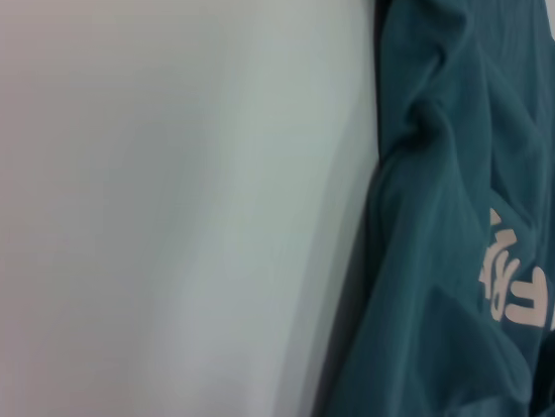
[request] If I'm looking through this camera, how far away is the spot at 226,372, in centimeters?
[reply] 17.2 cm
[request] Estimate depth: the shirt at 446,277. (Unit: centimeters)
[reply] 30.1 cm
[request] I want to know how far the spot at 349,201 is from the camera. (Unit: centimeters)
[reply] 24.9 cm
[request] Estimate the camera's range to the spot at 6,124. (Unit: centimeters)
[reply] 11.7 cm
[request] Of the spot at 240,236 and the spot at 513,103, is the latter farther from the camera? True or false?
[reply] true
